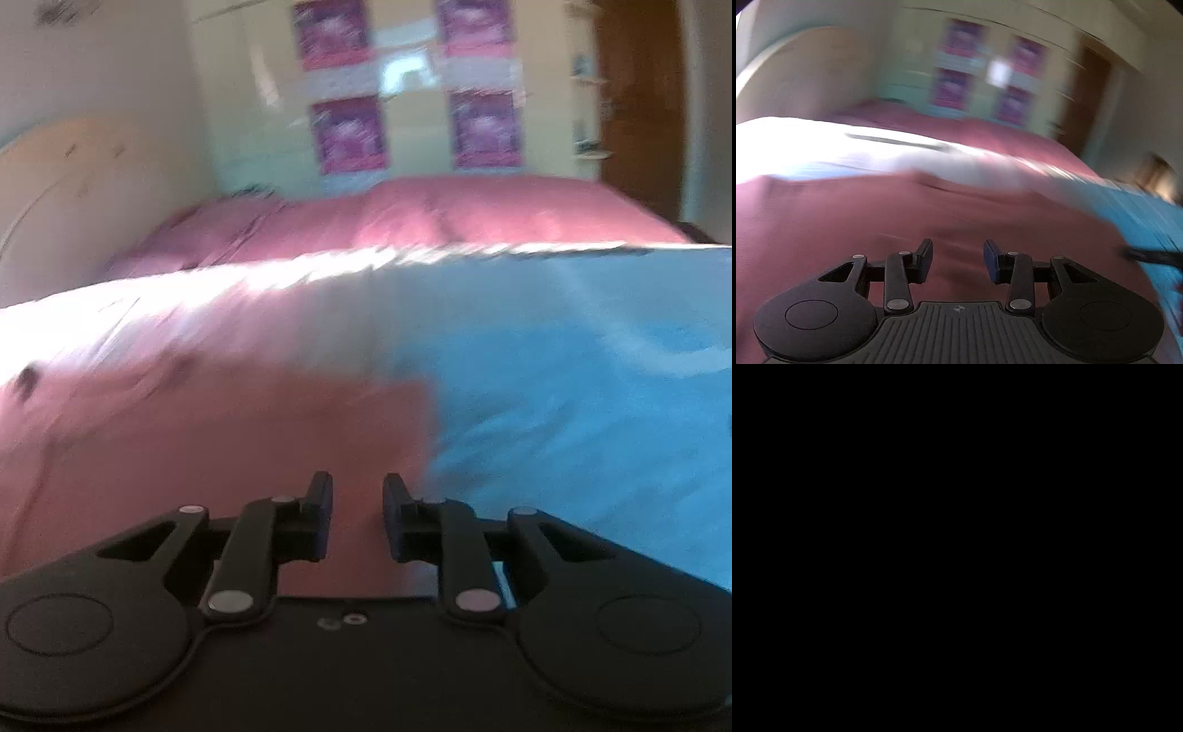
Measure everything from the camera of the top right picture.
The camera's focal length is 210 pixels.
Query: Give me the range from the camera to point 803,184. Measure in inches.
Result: 8.6 inches.
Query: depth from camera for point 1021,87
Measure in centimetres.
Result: 226.6 centimetres.
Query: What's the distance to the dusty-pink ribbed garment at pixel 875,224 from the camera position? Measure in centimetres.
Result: 20.8 centimetres.
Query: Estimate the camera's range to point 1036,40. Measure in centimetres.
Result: 189.8 centimetres.
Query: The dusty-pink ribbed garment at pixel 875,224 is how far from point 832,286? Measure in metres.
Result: 0.151 metres.
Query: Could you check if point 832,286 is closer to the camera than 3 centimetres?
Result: Nope.
